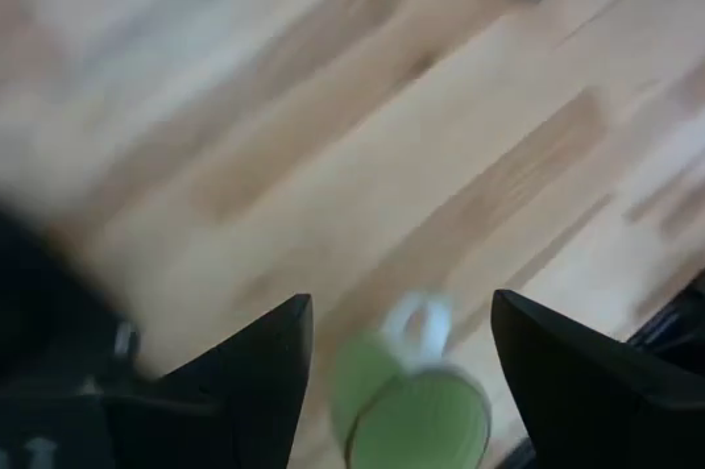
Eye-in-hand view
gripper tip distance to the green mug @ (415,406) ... 15.5 cm
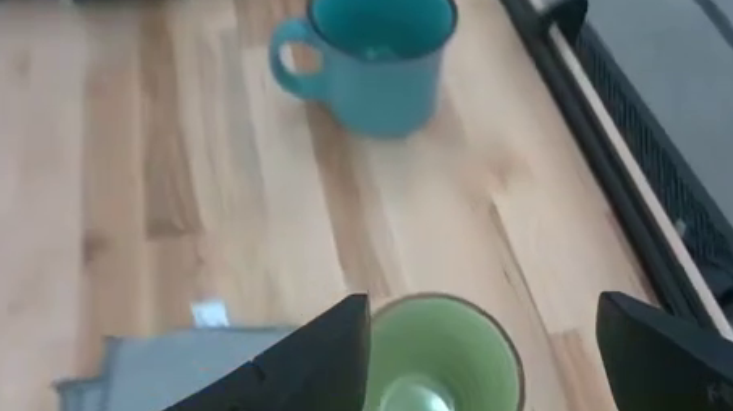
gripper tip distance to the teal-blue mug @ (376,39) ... 38.1 cm
